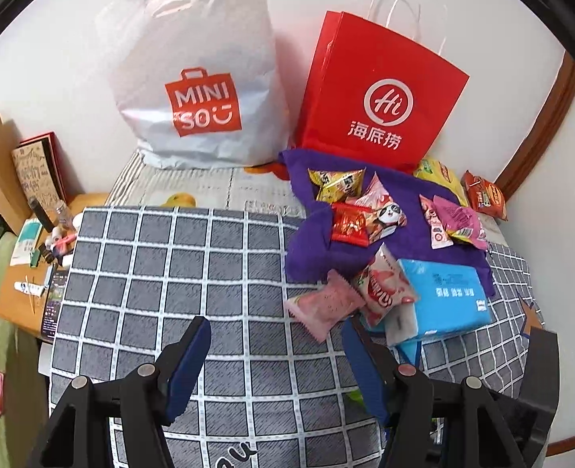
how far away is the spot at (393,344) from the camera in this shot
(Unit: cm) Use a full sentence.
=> From the viewpoint of this photo, the spot at (393,344) is 23.6 cm away.
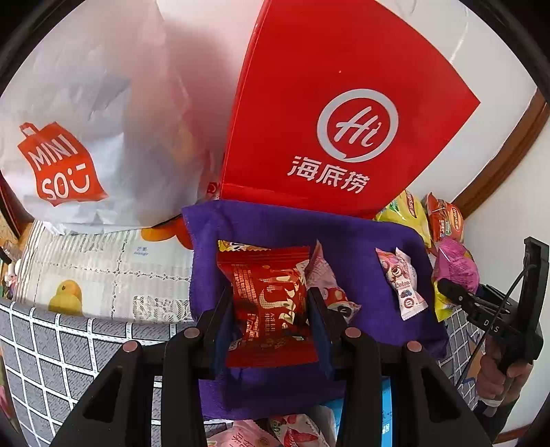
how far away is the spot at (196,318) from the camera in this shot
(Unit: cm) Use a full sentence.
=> From the viewpoint of this photo, the spot at (196,318) is 14.9 cm away.
